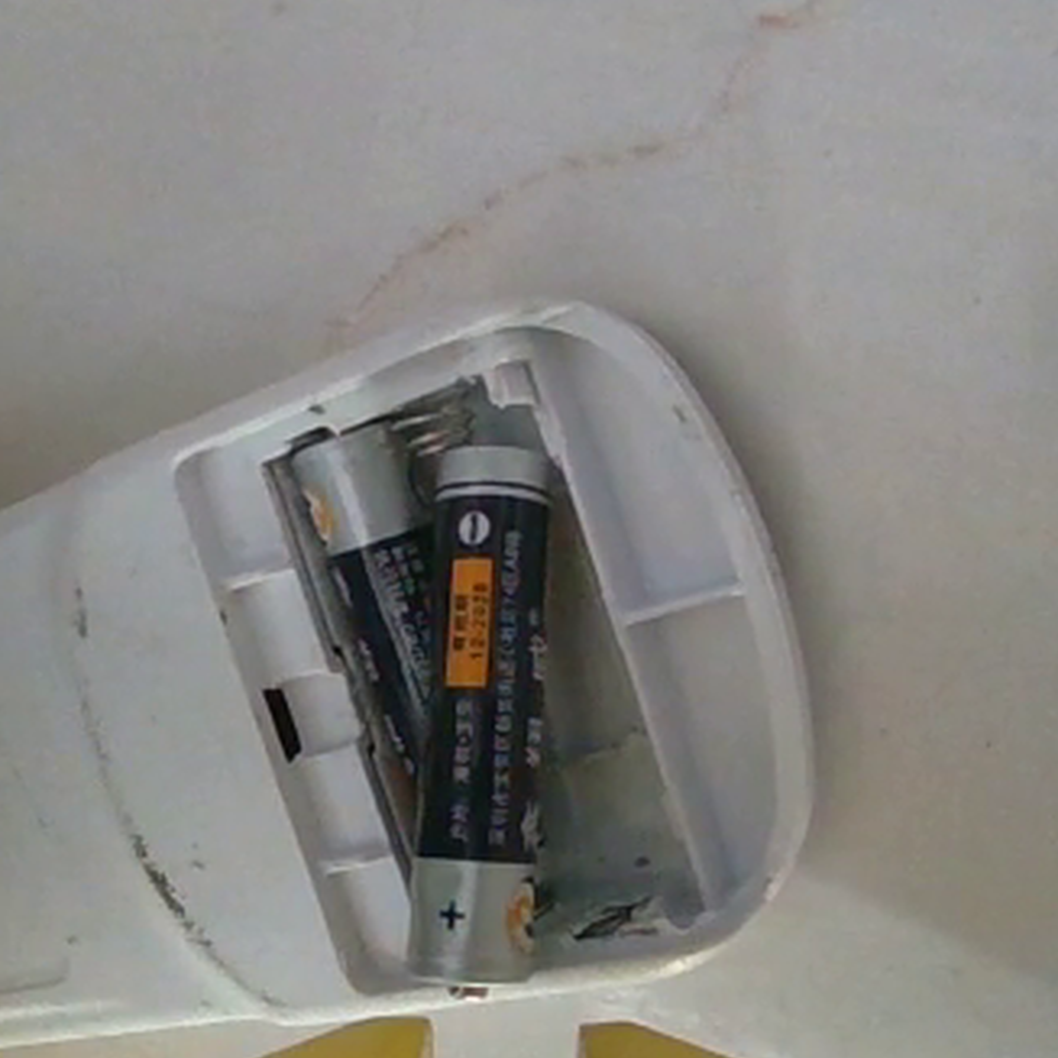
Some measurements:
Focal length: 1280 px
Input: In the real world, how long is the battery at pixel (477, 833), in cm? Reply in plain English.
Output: It's 4.4cm long.
